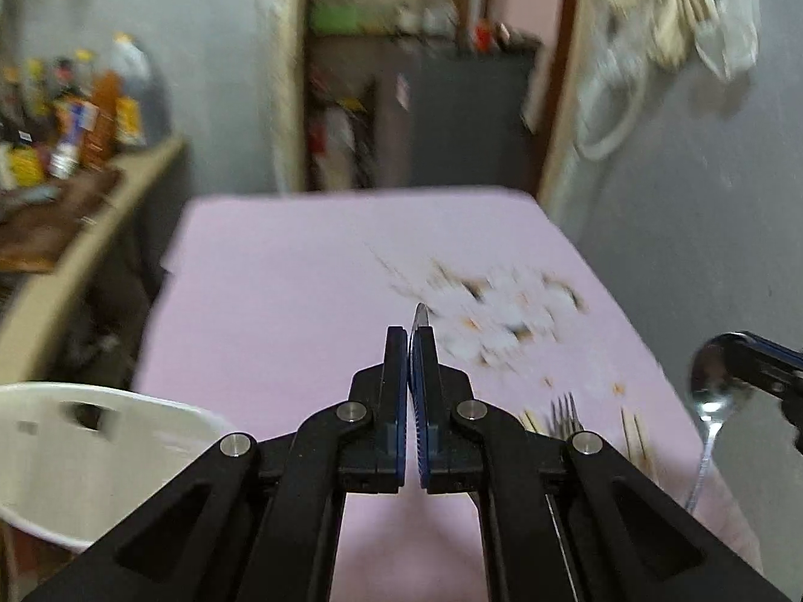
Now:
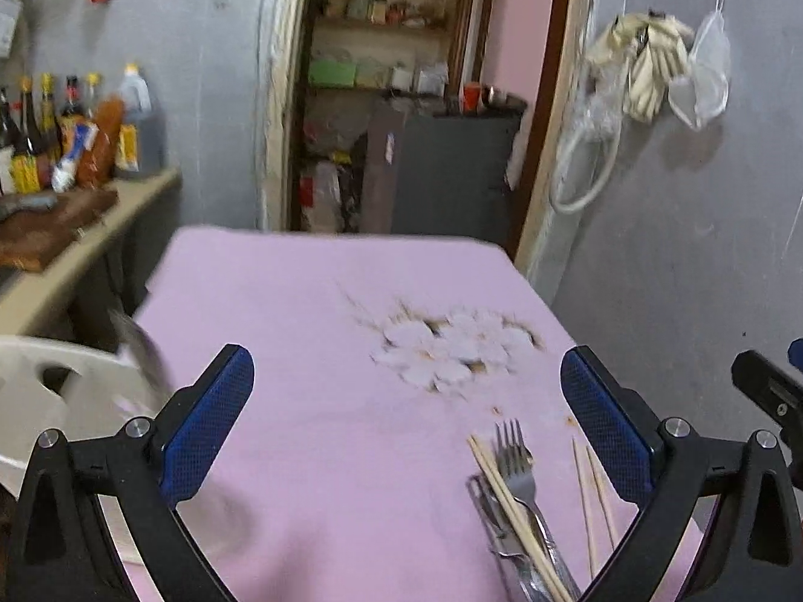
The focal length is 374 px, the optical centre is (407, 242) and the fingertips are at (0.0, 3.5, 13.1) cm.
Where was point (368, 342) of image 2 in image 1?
[409, 312]
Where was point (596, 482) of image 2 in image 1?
[643, 452]
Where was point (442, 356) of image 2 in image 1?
[487, 323]
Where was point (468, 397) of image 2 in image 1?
[518, 368]
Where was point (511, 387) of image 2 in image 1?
[558, 355]
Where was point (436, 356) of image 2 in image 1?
[481, 324]
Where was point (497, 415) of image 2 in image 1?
[548, 387]
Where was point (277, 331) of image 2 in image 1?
[313, 306]
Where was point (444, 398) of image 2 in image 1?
[494, 371]
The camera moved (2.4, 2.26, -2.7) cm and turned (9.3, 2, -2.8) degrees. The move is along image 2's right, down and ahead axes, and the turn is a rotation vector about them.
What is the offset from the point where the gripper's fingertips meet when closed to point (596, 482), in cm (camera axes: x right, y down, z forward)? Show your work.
In image 1: (643, 452)
Lens distortion: too large to triangulate
Depth ≈ 22.1 cm
Right of the camera ≈ 14.8 cm
Down from the camera ≈ 18.8 cm
Offset = (right, down, depth) − fingertips = (14.8, 18.8, 22.1) − (0.0, 3.5, 13.1) = (14.8, 15.3, 9.0) cm
Between the fingers? no
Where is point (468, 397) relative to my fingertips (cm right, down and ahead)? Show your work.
In image 1: (518, 368)
Lens distortion: small
Corrected for the turn = (518, 368) rotated by (-9.3, -2, 2.8) degrees = (503, 444)
Disparity in y = 444 − 397 = 47 px
Pixels from centre = 444 − 242 = 202 px
Depth = (focal length × move down − pixels from centre × move ahead) / disparity = (374 × 2.26 − 202 × (-2.7)) / 47 = (845.24 − (-545.4)) / 47 = 1390.64 / 47 = 29.6 cm
Right of the camera ≈ 5.2 cm
Down from the camera ≈ 13.2 cm
Offset = (right, down, depth) − fingertips = (5.2, 13.2, 29.6) − (0.0, 3.5, 13.1) = (5.2, 9.7, 16.5) cm
Between the fingers? no
